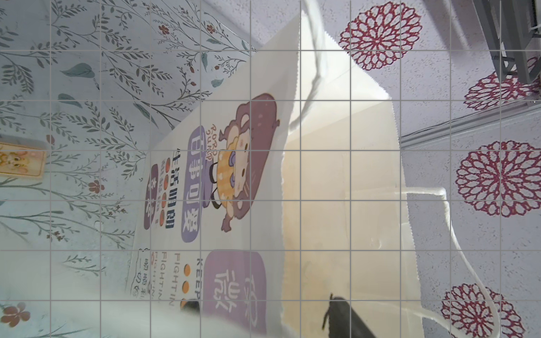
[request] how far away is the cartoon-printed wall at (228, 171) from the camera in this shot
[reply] 147 mm
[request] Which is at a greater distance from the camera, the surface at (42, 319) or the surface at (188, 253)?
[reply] the surface at (42, 319)
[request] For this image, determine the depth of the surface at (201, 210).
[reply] 169 mm
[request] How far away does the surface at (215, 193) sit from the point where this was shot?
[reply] 157 mm
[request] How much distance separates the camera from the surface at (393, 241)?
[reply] 179 mm
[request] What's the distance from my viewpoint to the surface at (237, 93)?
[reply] 157 mm
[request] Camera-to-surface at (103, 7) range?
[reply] 338 mm
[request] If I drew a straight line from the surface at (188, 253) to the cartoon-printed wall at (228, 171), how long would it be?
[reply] 72 mm
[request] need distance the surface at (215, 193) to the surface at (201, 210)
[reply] 21 mm
